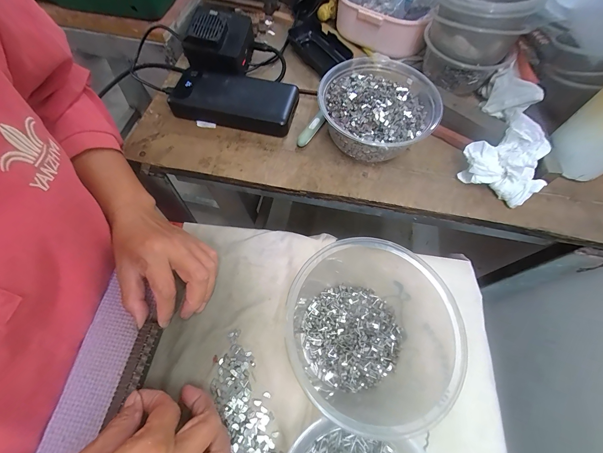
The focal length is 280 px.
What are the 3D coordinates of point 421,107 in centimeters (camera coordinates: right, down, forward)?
(14.0, -13.8, 32.7)

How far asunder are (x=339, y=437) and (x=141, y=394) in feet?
0.541

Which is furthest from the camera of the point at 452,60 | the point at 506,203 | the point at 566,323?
the point at 566,323

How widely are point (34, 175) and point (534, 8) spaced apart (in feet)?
1.577

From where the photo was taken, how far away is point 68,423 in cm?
24.3

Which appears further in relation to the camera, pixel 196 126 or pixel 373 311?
pixel 196 126

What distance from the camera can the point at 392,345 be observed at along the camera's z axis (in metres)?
0.278

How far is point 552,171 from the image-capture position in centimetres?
32.2

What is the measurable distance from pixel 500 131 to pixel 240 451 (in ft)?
1.417

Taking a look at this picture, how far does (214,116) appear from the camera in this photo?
1.172 feet

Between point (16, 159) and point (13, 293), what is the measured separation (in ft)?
0.287

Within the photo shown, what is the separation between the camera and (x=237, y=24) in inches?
15.28

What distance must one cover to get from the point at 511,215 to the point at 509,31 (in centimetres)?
20.2

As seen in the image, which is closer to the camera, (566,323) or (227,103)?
(227,103)

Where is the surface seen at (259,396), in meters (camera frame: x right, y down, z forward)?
(-0.038, 0.153, 0.254)

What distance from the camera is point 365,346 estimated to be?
0.275 meters

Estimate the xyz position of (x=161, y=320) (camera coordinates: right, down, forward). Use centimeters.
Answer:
(-13.2, 8.8, 26.5)

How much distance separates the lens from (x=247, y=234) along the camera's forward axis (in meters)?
0.339

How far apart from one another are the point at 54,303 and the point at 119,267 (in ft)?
0.175

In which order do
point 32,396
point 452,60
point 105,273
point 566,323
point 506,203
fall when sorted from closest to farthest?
1. point 32,396
2. point 105,273
3. point 506,203
4. point 452,60
5. point 566,323

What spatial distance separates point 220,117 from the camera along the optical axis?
35.5cm

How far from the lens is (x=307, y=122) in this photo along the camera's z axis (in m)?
0.379
